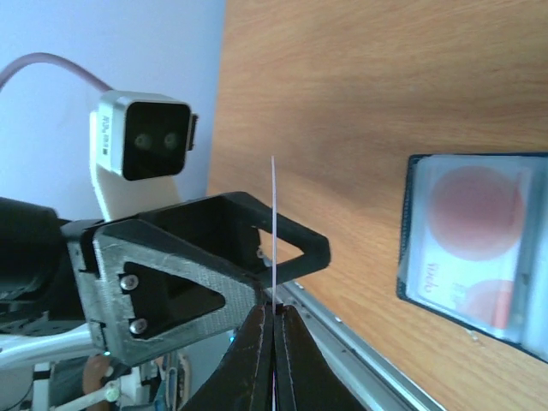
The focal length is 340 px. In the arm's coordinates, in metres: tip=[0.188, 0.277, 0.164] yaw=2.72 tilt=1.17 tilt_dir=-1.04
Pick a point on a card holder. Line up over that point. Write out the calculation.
Card holder: pixel (474, 243)
Going straight down, the gripper lands at: (536, 288)
Gap right in the image: about -0.027 m
Gap up in the image: about 0.022 m
Image right, in the arm's axes = (cos(yaw), sin(yaw)) = (cos(2.72), sin(2.72)) = (-0.912, 0.409)
Image up, in the arm's axes = (-sin(yaw), cos(yaw)) = (-0.409, -0.912)
Move = gap right * image right + gap up * image up = -0.027 * (-0.912, 0.409) + 0.022 * (-0.409, -0.912) = (0.016, -0.031) m
Goal = tip + move = (0.188, 0.277) + (0.016, -0.031) = (0.204, 0.246) m
Distance to move = sqrt(0.016^2 + (-0.031)^2) = 0.035 m
Lined up before moving (within 0.02 m)? 0.035 >= 0.02, so no
